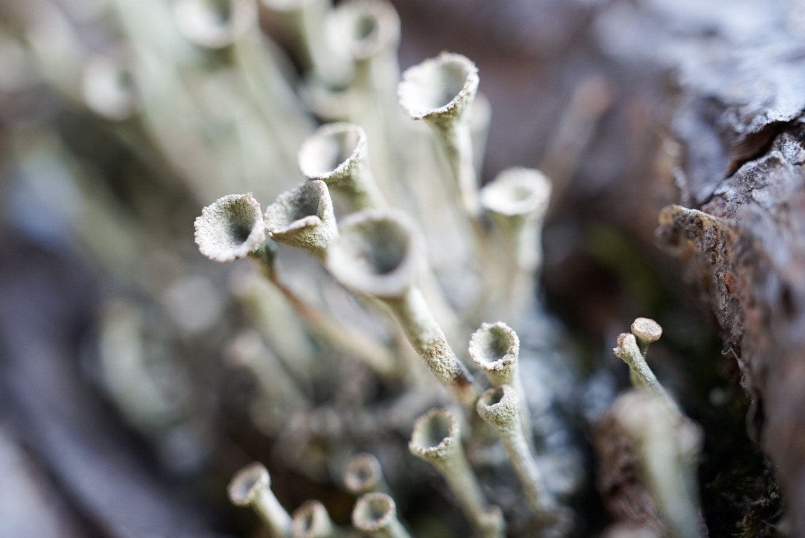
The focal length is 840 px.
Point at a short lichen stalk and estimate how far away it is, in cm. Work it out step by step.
Location: (249, 240)
Opposite edges: (226, 196), (395, 375)
Span in pixels = sqrt((395 - 226)^2 + (375 - 196)^2) = 246 px
Real span: about 1.6 cm
Distance = focal length * real span / span in pixels = 840 * 1.6 / 246 = 5.5 cm
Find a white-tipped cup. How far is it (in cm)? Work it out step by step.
Location: (392, 283)
Opposite edges: (350, 215), (471, 403)
Span in pixels = sqrt((471 - 350)^2 + (403 - 215)^2) = 224 px
Real span: about 1.2 cm
Distance = focal length * real span / span in pixels = 840 * 1.2 / 224 = 4.5 cm
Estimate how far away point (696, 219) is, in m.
0.06
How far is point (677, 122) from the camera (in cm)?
6.5
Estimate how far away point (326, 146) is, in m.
0.06
